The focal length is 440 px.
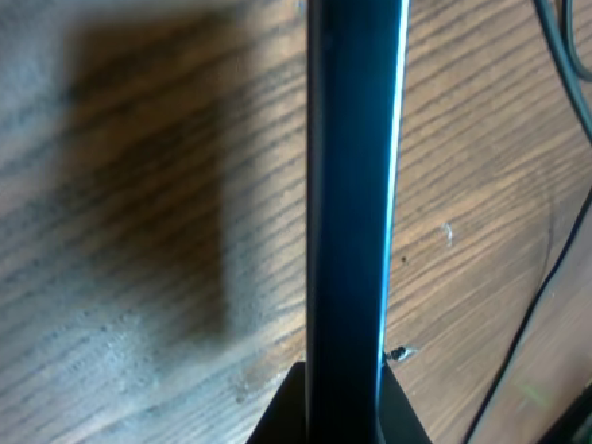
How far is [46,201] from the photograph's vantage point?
115 mm

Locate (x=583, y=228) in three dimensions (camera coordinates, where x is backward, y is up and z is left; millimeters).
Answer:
(-318, -5, -219)

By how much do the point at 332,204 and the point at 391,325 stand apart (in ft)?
0.585

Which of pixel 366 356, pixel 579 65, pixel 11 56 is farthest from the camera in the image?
pixel 579 65

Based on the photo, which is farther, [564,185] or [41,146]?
[564,185]

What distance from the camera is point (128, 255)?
0.433 ft

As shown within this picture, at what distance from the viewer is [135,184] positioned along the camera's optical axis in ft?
0.413

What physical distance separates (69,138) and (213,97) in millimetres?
40

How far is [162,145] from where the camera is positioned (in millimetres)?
126

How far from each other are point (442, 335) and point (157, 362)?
0.170 m

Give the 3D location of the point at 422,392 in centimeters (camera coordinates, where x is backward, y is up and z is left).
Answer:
(-26.4, -10.5, -7.8)

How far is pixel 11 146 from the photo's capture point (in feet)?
0.352

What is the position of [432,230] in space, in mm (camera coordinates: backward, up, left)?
(-211, -4, -67)

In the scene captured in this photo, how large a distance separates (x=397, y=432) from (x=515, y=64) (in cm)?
19.7

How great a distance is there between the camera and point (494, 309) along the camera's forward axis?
11.03 inches

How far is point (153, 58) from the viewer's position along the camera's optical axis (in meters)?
0.117

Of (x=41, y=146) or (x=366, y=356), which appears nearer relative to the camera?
(x=366, y=356)

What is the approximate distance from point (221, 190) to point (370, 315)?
0.299ft

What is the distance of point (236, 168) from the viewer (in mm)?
141

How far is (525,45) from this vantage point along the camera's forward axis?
0.660 feet

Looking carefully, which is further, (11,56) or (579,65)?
(579,65)

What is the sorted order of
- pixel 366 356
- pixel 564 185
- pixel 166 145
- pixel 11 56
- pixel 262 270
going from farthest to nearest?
pixel 564 185
pixel 262 270
pixel 166 145
pixel 11 56
pixel 366 356

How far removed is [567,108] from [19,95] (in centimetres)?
26.2
